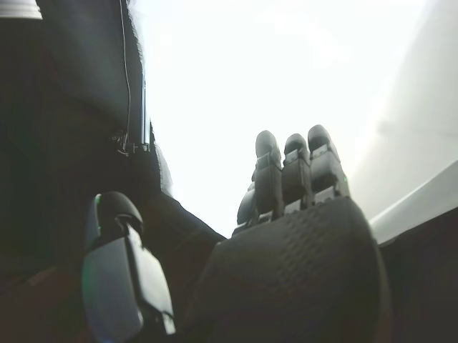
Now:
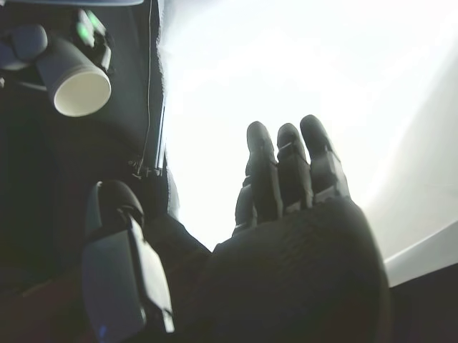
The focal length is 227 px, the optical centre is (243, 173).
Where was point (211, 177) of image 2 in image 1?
[200, 148]
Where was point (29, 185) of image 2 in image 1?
[12, 170]
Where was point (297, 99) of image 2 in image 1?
[281, 50]
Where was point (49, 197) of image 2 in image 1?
[35, 182]
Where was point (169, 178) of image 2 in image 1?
[159, 154]
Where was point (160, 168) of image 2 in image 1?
[147, 143]
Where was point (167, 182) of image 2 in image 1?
[157, 158]
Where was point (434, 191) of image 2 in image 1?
[429, 137]
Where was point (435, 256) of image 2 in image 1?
[430, 206]
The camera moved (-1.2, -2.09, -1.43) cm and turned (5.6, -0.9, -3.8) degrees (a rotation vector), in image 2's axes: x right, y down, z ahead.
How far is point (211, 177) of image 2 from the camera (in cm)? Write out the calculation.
Match in image 1: (200, 148)
Lens distortion: small
Without the rotation = (200, 148) rotated by (-5.6, 0.9, 3.8) degrees = (205, 168)
Disparity in y = 168 - 177 = -9 px, too small to triangulate
Depth ≈ 50.6 cm
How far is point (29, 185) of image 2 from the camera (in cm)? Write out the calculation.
Match in image 1: (12, 170)
Lens distortion: too large to triangulate
Depth ≈ 49.8 cm
